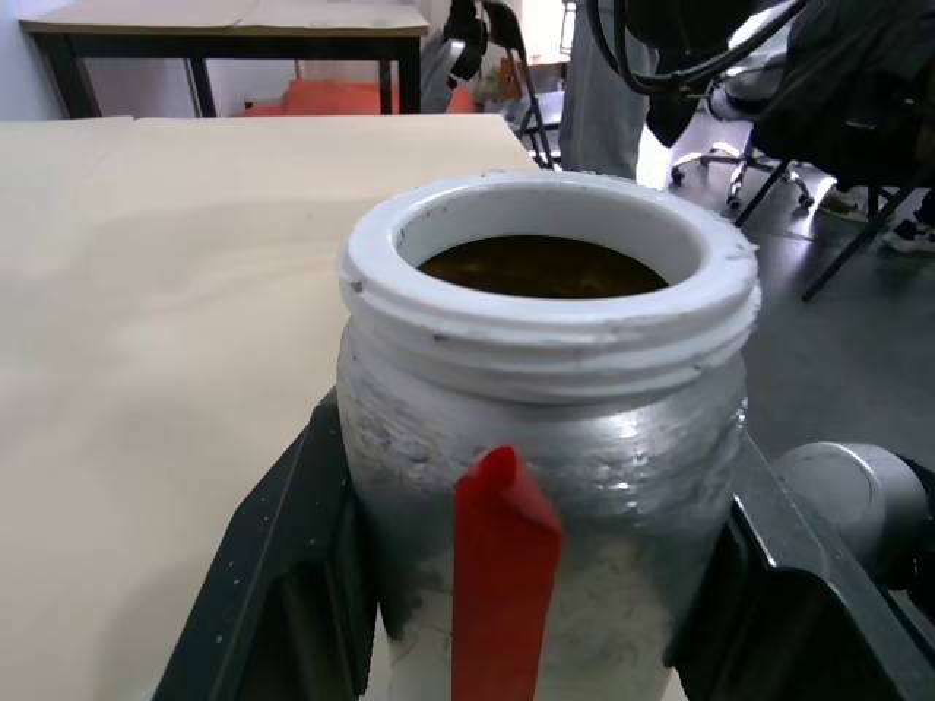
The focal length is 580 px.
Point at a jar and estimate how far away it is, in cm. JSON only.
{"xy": [615, 395], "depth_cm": 5.3}
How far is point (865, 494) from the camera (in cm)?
31.3
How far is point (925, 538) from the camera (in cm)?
29.5
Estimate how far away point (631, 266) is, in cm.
7.0
